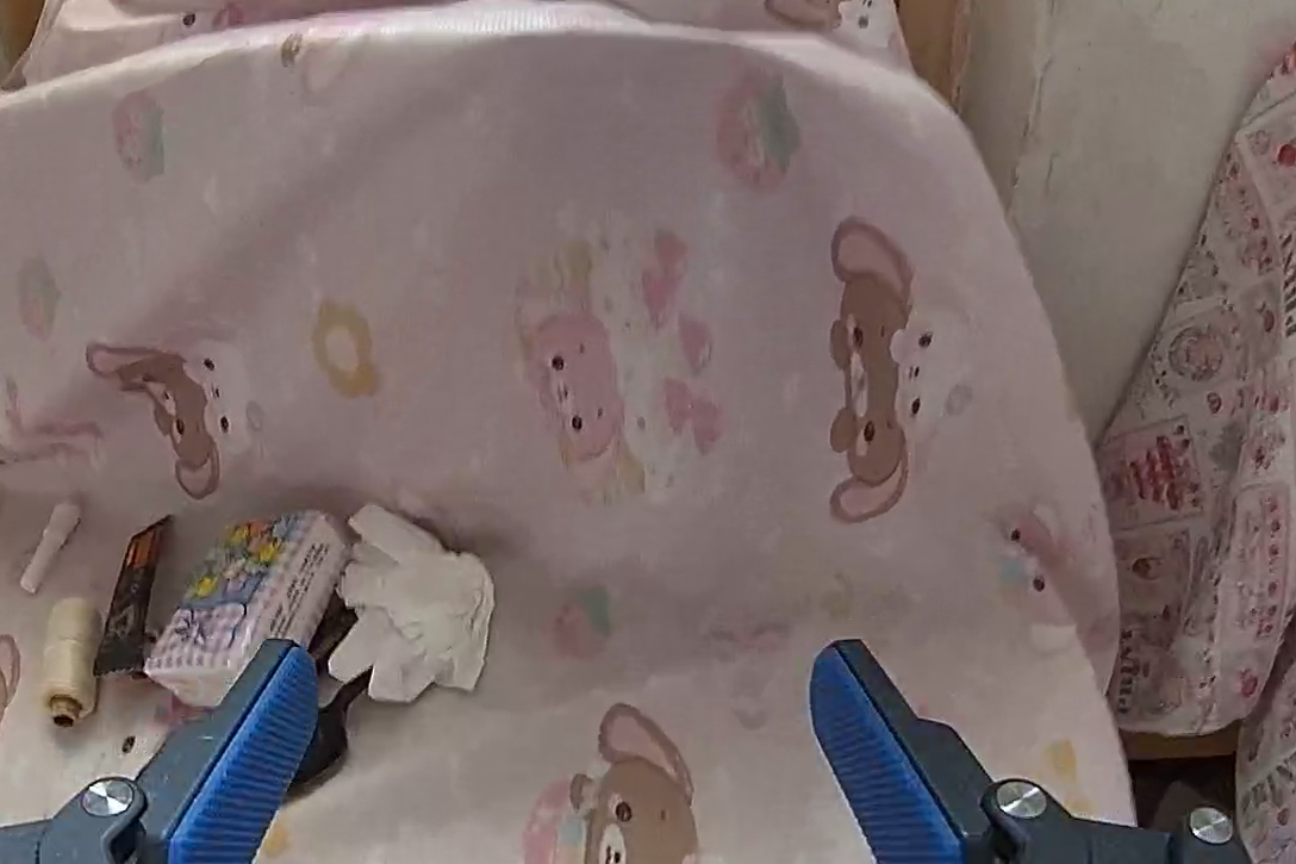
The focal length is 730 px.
**Compute the norm of the vector from the tissue pack @ [265, 580] to the white tissue @ [423, 602]. No need to be exact.**
5 cm

**How far should the jaws open to grab the white tissue? No need to be exact.**
5 cm

**Compute the depth of the tissue pack in camera coordinates. No need to be exact.**
23 cm

